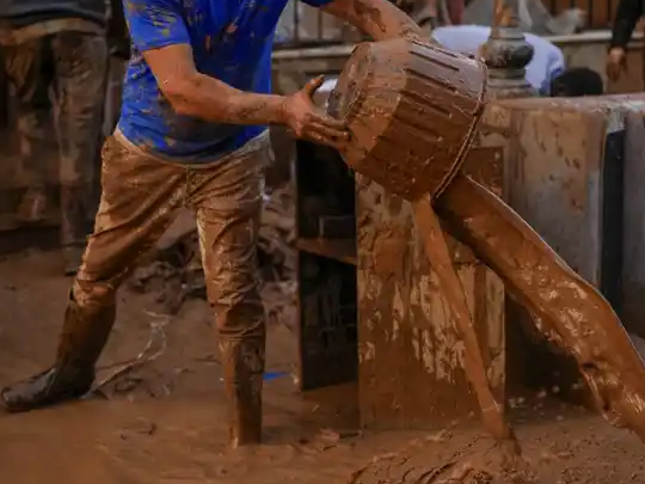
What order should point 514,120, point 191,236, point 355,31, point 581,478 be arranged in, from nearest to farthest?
1. point 581,478
2. point 514,120
3. point 191,236
4. point 355,31

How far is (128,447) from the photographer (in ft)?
14.3

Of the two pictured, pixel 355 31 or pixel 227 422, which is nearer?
pixel 227 422

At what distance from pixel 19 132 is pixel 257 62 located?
141 inches

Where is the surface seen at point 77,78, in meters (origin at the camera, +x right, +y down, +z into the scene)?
(-1.26, -0.84, 6.72)

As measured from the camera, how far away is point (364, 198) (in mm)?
4329

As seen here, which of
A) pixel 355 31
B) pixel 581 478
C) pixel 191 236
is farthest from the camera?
pixel 355 31

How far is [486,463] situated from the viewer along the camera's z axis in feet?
11.3

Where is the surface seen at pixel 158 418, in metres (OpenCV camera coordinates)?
(-0.58, 0.63, 4.63)

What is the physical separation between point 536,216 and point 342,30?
4.62m

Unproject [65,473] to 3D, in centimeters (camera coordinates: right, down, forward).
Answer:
(-81, 73, 413)

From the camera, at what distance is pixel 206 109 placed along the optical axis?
3565 millimetres

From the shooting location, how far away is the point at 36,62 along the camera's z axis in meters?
6.71

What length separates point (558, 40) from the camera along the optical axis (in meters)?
9.72

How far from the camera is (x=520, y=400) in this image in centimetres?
469

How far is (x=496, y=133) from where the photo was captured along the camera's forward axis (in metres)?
4.70

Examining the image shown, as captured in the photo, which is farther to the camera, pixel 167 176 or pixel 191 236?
pixel 191 236

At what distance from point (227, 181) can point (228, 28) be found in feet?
1.62

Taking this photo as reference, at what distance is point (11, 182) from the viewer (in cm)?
752

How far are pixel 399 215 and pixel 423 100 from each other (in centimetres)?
116

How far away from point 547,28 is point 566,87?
304cm

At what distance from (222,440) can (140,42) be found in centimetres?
142
